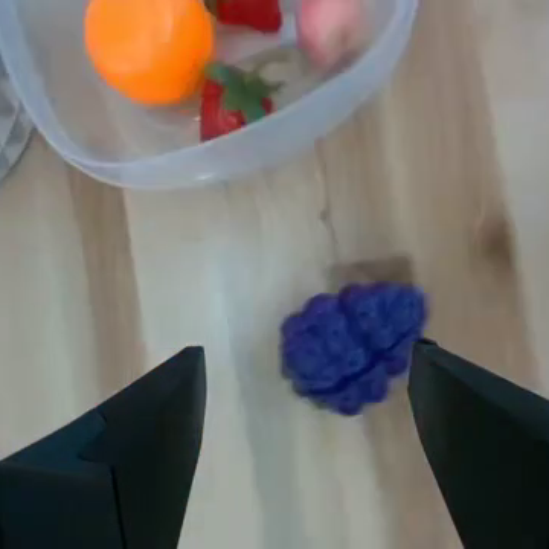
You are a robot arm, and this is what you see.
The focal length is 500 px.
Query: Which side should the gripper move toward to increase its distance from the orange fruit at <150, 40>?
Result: Right.
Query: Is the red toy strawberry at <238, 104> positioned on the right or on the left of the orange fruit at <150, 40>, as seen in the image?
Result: Right.
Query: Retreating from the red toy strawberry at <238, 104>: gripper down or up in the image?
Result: Down.
